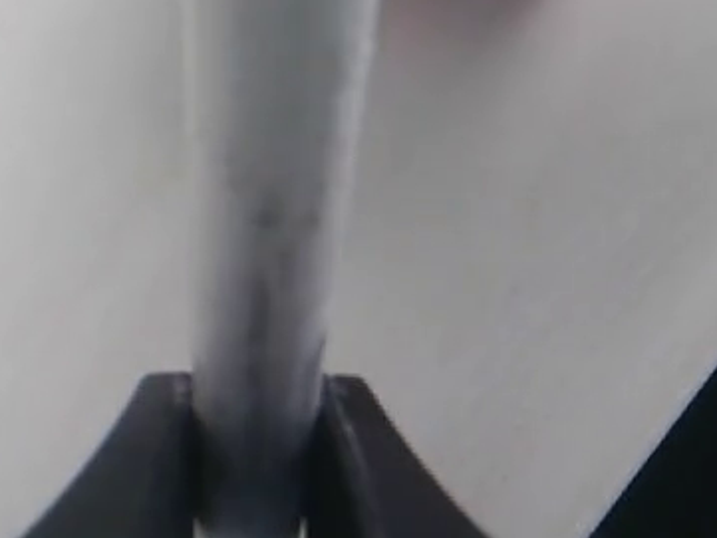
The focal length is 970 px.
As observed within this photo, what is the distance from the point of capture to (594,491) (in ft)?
1.180

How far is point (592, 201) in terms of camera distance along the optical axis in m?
0.358

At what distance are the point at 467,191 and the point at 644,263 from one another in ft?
0.214

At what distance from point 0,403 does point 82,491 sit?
0.297m

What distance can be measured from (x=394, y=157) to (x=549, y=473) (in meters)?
0.123

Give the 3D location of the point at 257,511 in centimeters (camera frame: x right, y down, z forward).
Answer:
(-1.1, 2.7, 11.1)

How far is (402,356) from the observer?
360 mm

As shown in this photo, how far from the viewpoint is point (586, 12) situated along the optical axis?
357 millimetres

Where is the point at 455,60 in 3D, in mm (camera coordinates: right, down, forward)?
(35, -76, 358)

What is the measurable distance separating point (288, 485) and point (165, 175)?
264 millimetres

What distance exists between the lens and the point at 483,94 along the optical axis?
0.358 m

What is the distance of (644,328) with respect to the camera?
14.12 inches

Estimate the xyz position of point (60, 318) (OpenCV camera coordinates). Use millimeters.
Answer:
(-112, 19, 362)

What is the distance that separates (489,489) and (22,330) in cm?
18.0

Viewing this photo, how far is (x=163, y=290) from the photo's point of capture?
1.185 ft

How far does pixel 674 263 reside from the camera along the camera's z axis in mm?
358

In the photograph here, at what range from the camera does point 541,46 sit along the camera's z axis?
0.357 meters

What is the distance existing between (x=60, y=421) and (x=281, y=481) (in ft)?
0.901
